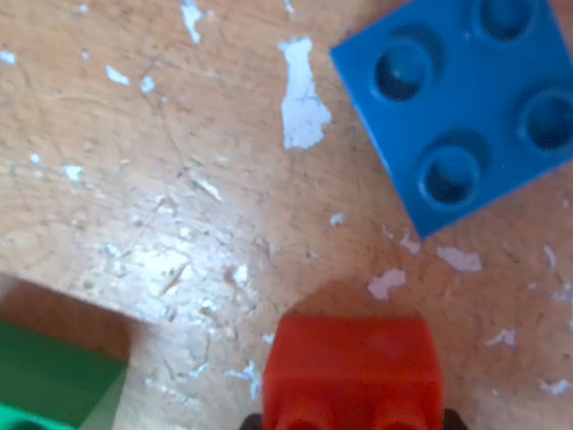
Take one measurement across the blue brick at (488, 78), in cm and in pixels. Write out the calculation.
True size ≈ 3.2 cm
Edges: (371, 141), (563, 39)
Size in the image = sqrt((563 - 371)^2 + (141 - 39)^2) = 217 px
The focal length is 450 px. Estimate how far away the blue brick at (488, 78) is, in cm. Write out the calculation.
Depth = focal length * true size / size in the image = 450 * 3.2 / 217 = 6.6 cm
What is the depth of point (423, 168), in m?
0.067
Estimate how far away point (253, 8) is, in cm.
8.3
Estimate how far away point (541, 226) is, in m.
0.091
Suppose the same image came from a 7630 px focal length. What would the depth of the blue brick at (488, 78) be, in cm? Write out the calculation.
Depth = focal length * true size / size in the image = 7630 * 3.2 / 217 = 112.5 cm
